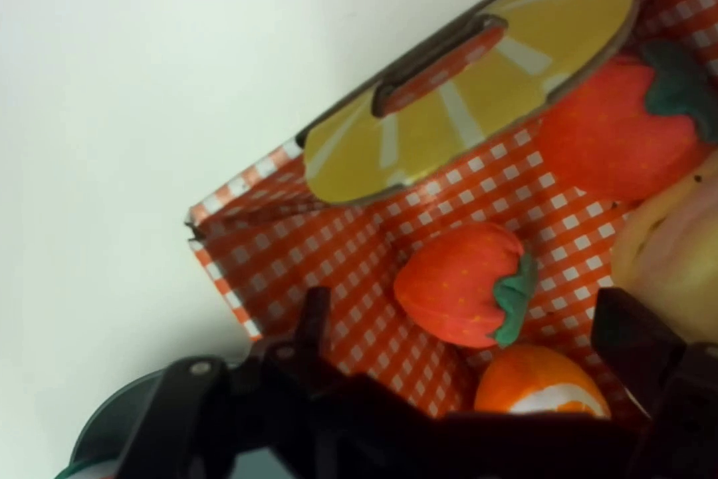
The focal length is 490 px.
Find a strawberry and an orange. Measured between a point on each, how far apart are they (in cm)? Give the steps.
Strawberry: at (453, 285), depth ≈ 17.9 cm
Orange: at (537, 380), depth ≈ 19.1 cm
Offset across the image ≈ 5.2 cm
Depth offset = 19.1 - 17.9 = 1.2 cm
Distance = √(offset across the image² + depth offset²) = √(5.2² + 1.2²) = 5.3 cm
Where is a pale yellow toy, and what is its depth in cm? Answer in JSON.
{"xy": [703, 273], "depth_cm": 12.9}
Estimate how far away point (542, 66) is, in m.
0.088
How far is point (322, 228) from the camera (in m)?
0.193
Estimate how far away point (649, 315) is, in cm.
13.3
